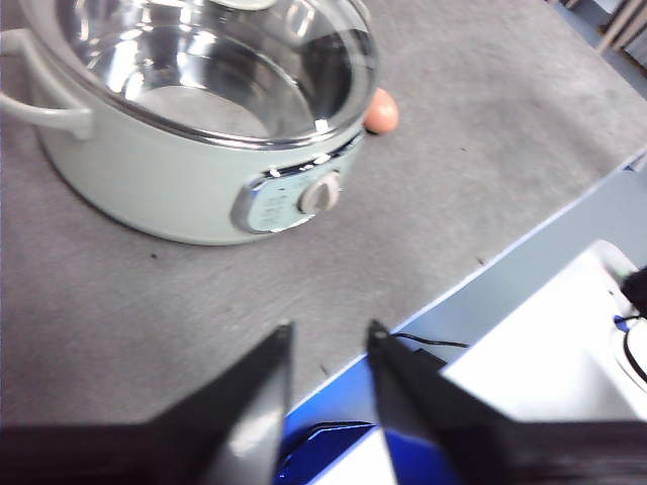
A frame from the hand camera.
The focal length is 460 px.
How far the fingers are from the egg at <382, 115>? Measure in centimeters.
Around 41.3 centimeters, I'd say.
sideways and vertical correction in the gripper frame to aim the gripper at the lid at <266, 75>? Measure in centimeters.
It's 6.2 centimeters left and 6.8 centimeters up in the gripper's frame.
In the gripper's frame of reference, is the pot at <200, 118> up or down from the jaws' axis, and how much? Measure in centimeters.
The gripper's vertical error to the pot at <200, 118>, expressed in its own frame, is 3.0 centimeters up.
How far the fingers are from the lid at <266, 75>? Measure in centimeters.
Around 36.5 centimeters, I'd say.
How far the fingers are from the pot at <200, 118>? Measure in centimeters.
Around 35.3 centimeters, I'd say.
